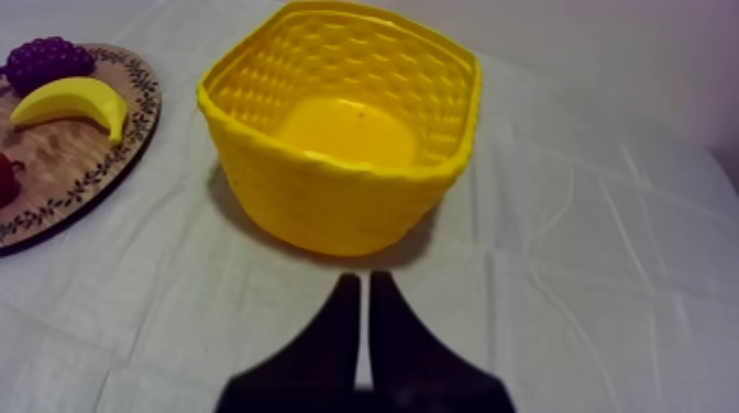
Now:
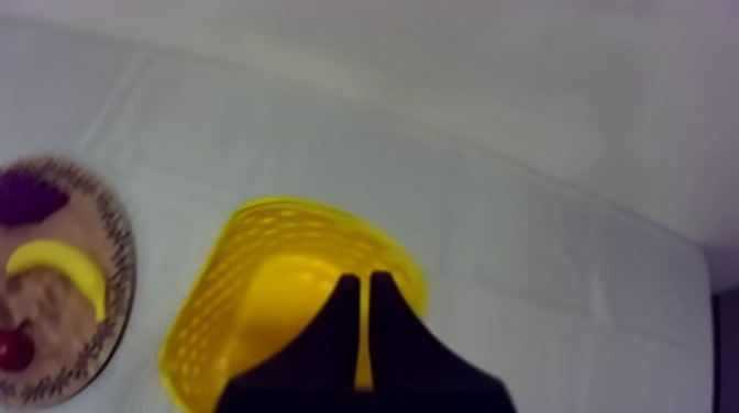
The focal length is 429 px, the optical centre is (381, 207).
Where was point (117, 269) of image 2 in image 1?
[141, 107]
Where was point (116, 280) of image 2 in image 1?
[139, 115]
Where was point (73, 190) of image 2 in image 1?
[102, 60]
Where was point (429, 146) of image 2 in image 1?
hidden
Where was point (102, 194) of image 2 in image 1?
[133, 60]
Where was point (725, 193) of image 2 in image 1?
[716, 81]
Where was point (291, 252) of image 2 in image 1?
[331, 95]
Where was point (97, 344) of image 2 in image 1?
[101, 170]
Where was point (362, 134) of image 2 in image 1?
hidden
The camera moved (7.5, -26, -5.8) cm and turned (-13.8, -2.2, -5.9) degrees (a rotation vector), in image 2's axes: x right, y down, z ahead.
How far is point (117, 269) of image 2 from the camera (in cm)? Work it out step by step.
Same point in image 1: (141, 107)
Lens distortion: too large to triangulate
Estimated depth ≈ 37.8 cm
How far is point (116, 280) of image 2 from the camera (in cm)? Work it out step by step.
Same point in image 1: (139, 115)
Lens distortion: too large to triangulate
Estimated depth ≈ 37.3 cm
